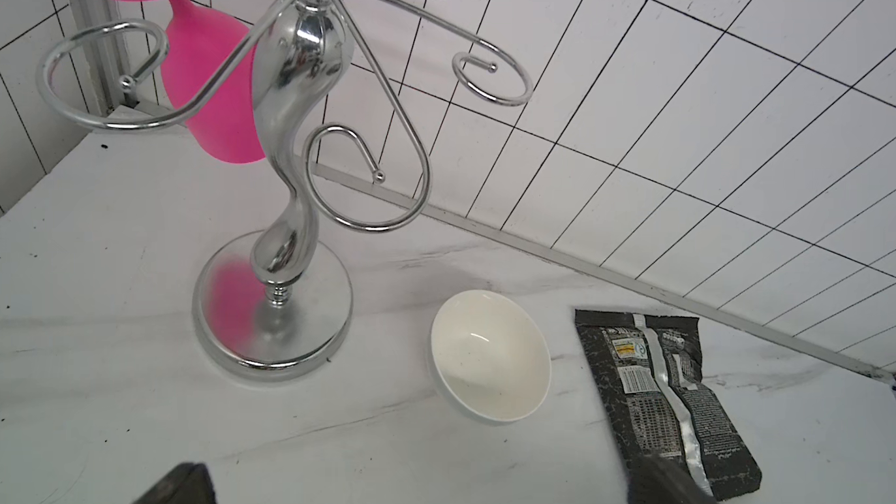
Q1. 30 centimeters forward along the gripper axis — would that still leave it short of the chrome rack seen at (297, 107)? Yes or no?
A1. no

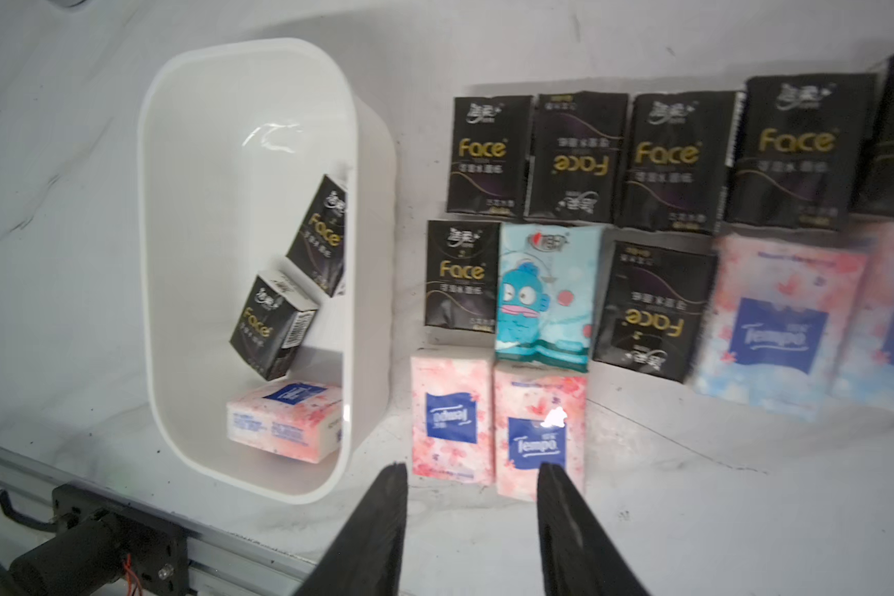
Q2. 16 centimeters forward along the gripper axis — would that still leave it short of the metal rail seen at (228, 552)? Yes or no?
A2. no

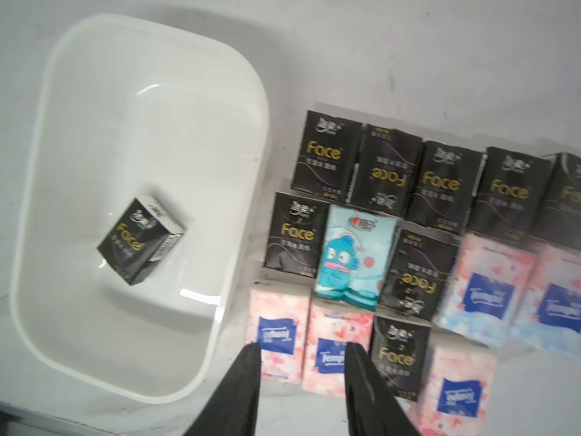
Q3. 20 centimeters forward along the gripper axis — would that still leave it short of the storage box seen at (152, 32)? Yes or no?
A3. no

